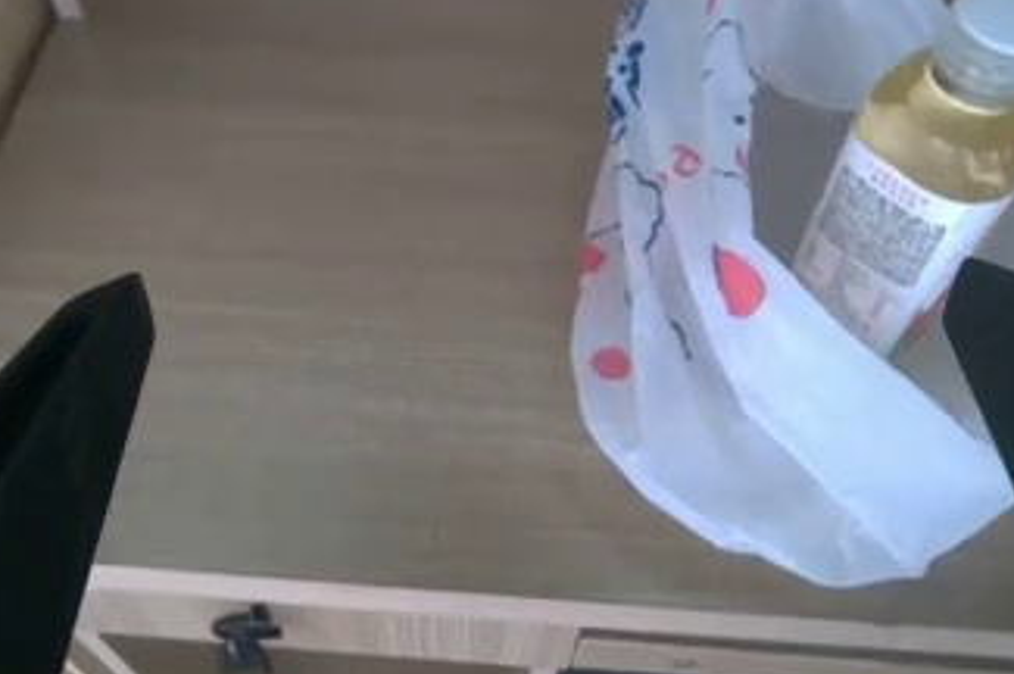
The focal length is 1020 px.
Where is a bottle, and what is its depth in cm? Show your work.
Location: (953, 129)
Edges: (862, 110), (1007, 203)
Span in pixels = sqrt((1007 - 862)^2 + (203 - 110)^2) = 172 px
Real span: about 6.0 cm
Depth = focal length * real span / span in pixels = 1020 * 6.0 / 172 = 35.6 cm
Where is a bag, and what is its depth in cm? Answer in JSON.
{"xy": [765, 425], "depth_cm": 39.2}
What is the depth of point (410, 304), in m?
0.485
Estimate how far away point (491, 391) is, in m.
0.459
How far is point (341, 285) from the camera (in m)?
0.490
